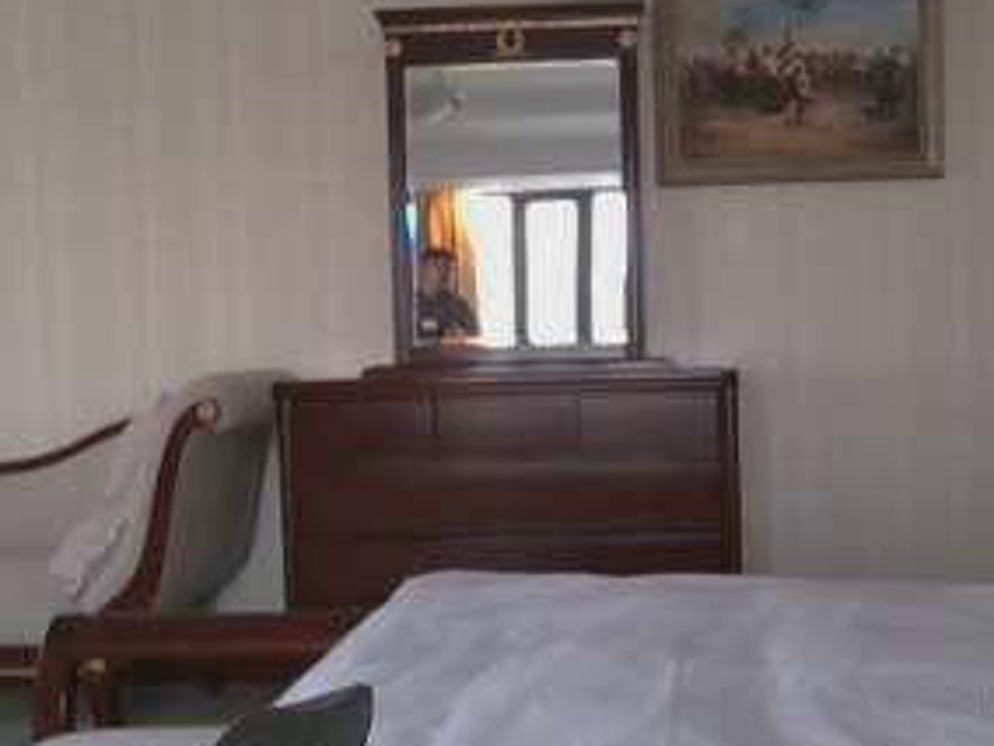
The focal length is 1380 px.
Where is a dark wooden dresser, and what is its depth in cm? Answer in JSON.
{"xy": [603, 464], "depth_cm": 343.2}
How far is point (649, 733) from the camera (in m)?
1.171
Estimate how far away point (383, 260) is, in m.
3.893
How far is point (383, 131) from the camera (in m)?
3.876
